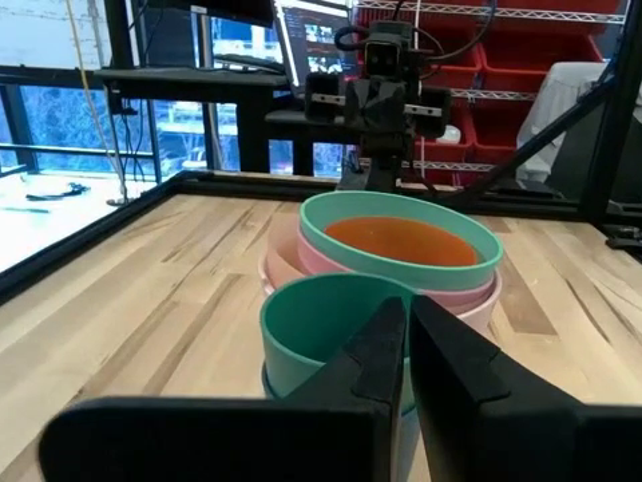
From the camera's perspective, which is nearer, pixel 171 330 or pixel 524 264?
pixel 171 330

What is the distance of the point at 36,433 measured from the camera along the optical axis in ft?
0.970

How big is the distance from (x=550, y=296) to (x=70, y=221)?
3.014m

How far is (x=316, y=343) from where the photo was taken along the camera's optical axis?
0.736 ft

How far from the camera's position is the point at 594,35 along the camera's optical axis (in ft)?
6.554

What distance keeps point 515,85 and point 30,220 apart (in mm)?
2955

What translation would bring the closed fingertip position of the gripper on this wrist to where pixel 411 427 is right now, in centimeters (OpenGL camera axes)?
(1.7, -5.8, -6.9)

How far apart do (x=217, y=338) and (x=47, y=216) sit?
119.77 inches

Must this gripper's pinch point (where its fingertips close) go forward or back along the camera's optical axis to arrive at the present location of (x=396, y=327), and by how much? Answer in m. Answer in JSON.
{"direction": "back", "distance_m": 0.024}

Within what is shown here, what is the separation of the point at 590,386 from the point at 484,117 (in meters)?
2.137

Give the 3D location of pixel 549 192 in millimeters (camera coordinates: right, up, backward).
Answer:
(447, 96, -808)

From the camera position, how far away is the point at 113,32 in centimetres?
115.6

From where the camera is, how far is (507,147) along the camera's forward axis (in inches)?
82.34

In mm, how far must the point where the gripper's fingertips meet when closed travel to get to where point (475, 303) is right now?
184

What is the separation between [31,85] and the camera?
305.4cm

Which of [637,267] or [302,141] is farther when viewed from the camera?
[302,141]

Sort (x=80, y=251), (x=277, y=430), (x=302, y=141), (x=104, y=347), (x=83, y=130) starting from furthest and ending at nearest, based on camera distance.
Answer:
(x=83, y=130) > (x=302, y=141) > (x=80, y=251) > (x=104, y=347) > (x=277, y=430)

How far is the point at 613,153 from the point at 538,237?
205 millimetres

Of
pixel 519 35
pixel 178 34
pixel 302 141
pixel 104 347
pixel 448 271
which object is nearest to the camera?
pixel 448 271

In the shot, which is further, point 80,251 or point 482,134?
point 482,134

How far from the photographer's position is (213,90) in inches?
42.09

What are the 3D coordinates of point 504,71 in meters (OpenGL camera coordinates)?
(0.872, 0.802, -1.973)

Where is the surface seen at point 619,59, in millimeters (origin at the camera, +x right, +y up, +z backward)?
(466, 283, -630)

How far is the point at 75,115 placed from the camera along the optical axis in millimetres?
3322

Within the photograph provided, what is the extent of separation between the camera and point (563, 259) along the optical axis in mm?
577

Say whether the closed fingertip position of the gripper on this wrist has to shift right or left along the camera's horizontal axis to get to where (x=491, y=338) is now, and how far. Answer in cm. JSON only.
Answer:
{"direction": "right", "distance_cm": 14.3}

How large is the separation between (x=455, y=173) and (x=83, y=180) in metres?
2.849
